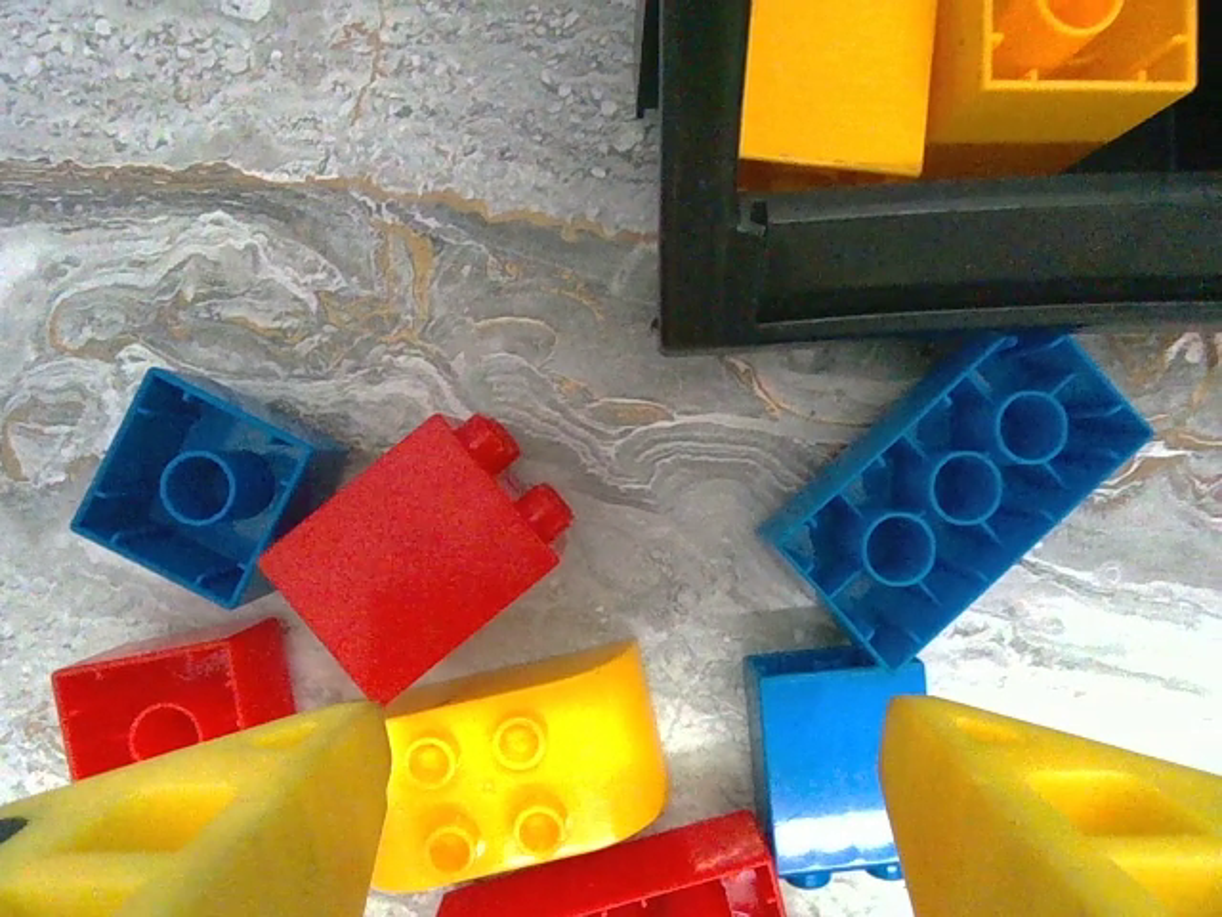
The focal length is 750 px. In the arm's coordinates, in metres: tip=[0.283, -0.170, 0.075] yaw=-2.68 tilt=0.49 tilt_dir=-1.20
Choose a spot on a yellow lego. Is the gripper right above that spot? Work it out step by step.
Yellow lego: pixel (527, 765)
Spot straight below the gripper: (619, 654)
Error right in the image: about -0.016 m
Error up in the image: about -0.017 m
Image right, in the arm's axes = (cos(yaw), sin(yaw)) = (cos(-2.68), sin(-2.68)) = (-0.895, -0.445)
Image up, in the arm's axes = (-sin(yaw), cos(yaw)) = (0.445, -0.895)
Move = error right * image right + error up * image up = -0.016 * (-0.895, -0.445) + (-0.017) * (0.445, -0.895) = (0.007, 0.022) m
New position = tip + move = (0.283, -0.170) + (0.007, 0.022) = (0.290, -0.148) m
Length of the move = sqrt(0.007^2 + 0.022^2) = 0.023 m
Lined up (within 0.02 m)? 0.023 >= 0.02, so no
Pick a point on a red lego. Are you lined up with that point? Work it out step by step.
Red lego: pixel (422, 549)
Spot straight below the gripper: (619, 654)
Error right in the image: about -0.031 m
Error up in the image: about 0.022 m
Image right, in the arm's axes = (cos(yaw), sin(yaw)) = (cos(-2.68), sin(-2.68)) = (-0.895, -0.445)
Image up, in the arm's axes = (-sin(yaw), cos(yaw)) = (0.445, -0.895)
Move = error right * image right + error up * image up = -0.031 * (-0.895, -0.445) + 0.022 * (0.445, -0.895) = (0.038, -0.006) m
New position = tip + move = (0.283, -0.170) + (0.038, -0.006) = (0.321, -0.176) m
Length of the move = sqrt(0.038^2 + (-0.006)^2) = 0.038 m
Lined up (within 0.02 m)? 0.038 >= 0.02, so no
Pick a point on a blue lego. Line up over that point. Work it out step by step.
Blue lego: pixel (1016, 428)
Spot straight below the gripper: (619, 654)
Error right in the image: about 0.073 m
Error up in the image: about 0.042 m
Image right, in the arm's axes = (cos(yaw), sin(yaw)) = (cos(-2.68), sin(-2.68)) = (-0.895, -0.445)
Image up, in the arm's axes = (-sin(yaw), cos(yaw)) = (0.445, -0.895)
Move = error right * image right + error up * image up = 0.073 * (-0.895, -0.445) + 0.042 * (0.445, -0.895) = (-0.047, -0.070) m
New position = tip + move = (0.283, -0.170) + (-0.047, -0.070) = (0.236, -0.240) m
Length of the move = sqrt((-0.047)^2 + (-0.070)^2) = 0.084 m
Lined up before the move (within 0.02 m)? 0.084 >= 0.02, so no
